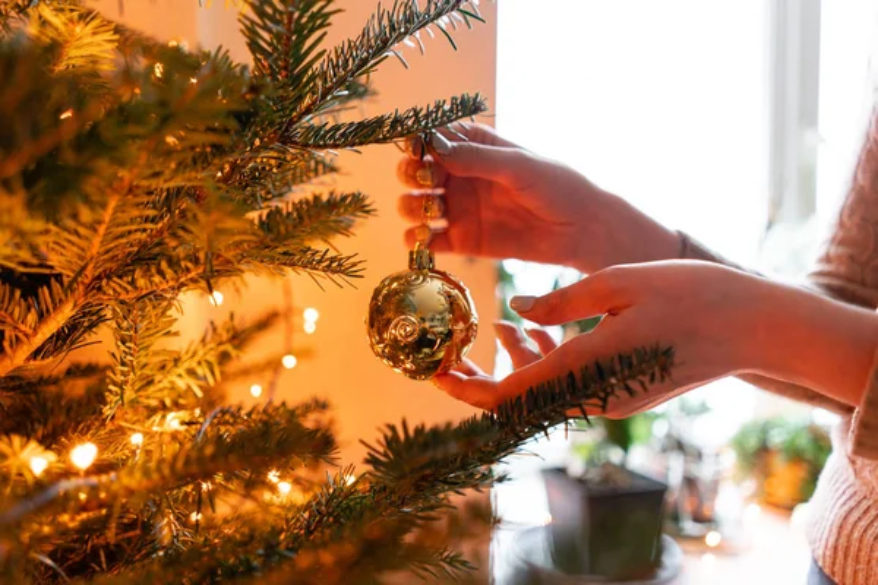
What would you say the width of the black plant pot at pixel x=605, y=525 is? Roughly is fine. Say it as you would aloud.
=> five inches
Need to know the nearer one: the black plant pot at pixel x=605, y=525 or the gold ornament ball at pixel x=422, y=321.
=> the gold ornament ball
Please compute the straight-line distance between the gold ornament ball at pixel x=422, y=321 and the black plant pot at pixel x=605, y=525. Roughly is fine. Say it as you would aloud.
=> twenty inches
